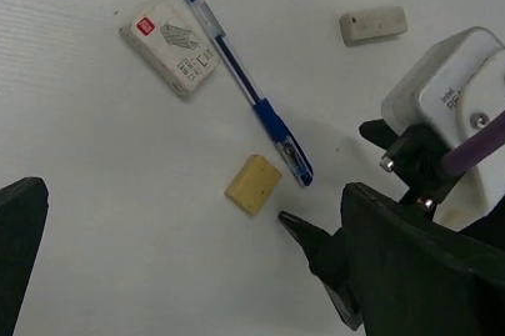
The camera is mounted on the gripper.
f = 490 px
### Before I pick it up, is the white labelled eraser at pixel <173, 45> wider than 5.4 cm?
no

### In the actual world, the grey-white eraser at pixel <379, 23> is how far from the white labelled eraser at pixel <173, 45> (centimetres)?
about 16.4 cm

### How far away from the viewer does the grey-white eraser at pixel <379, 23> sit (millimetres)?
about 355 mm

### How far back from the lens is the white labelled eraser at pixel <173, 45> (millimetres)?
about 284 mm

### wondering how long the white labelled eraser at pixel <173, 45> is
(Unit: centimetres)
about 5.2 cm

